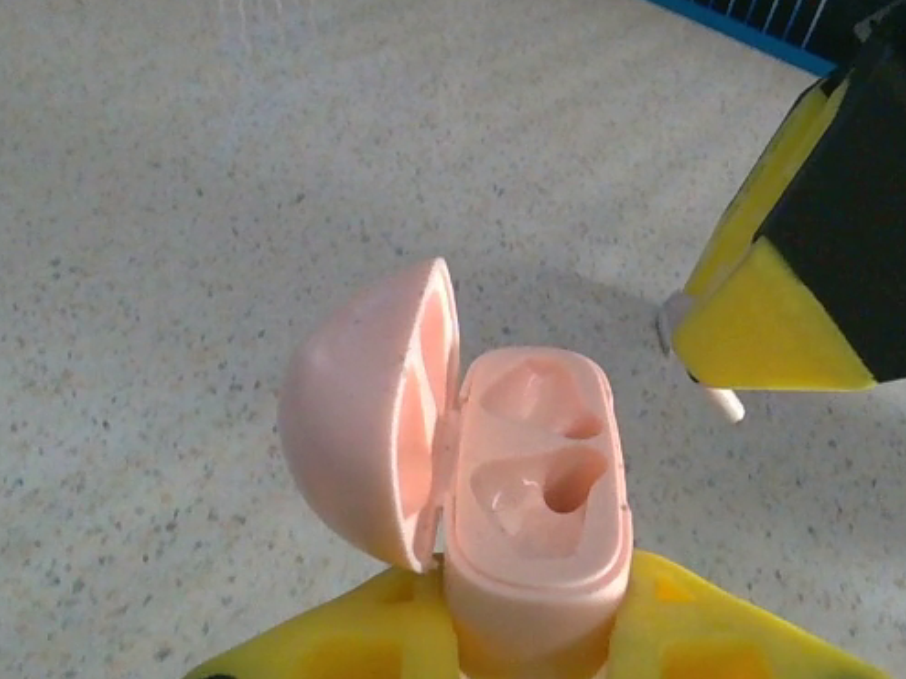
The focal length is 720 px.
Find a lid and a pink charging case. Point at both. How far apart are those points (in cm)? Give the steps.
Lid: at (370, 383), depth ~ 7.0 cm
Pink charging case: at (509, 456), depth ~ 8.5 cm
Offset across the image ~ 1.6 cm
Depth offset = 8.5 - 7.0 = 1.5 cm
Straight-line distance = sqrt(offset across the image**2 + depth offset**2) = sqrt(1.6**2 + 1.5**2) = 2.2 cm
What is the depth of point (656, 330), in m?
0.326
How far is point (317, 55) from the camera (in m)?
0.451
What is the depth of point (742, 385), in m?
0.151
